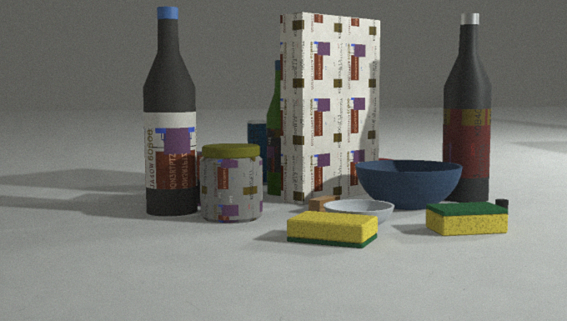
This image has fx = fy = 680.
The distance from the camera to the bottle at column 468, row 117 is 106.3 centimetres.
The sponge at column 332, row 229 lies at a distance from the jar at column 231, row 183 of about 18.6 centimetres.
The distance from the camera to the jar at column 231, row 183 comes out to 91.5 centimetres.
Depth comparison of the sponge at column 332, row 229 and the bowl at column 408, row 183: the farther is the bowl.
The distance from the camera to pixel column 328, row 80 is 108.7 centimetres.
